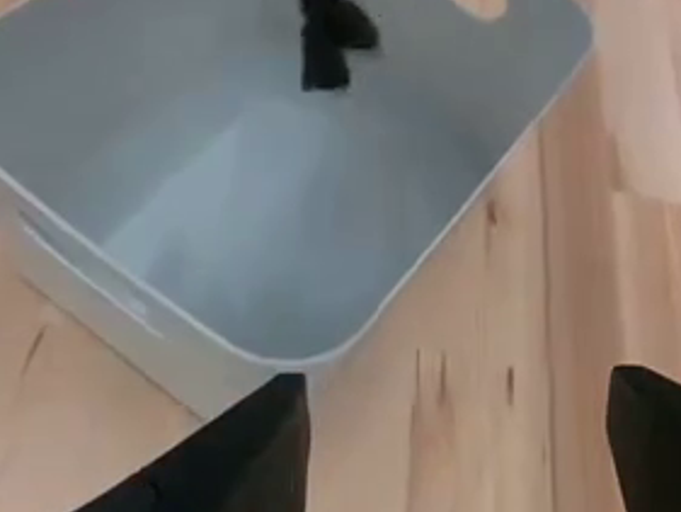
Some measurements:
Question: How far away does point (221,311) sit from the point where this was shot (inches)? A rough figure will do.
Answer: About 11 inches.

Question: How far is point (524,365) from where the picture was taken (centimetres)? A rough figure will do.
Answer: 30 centimetres or so.

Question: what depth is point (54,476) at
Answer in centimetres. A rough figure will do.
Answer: The depth is 24 centimetres.

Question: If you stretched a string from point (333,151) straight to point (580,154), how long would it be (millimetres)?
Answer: My estimate is 120 millimetres.

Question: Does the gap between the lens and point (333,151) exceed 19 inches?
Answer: nope

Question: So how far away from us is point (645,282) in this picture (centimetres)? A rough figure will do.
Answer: I'd say 33 centimetres.

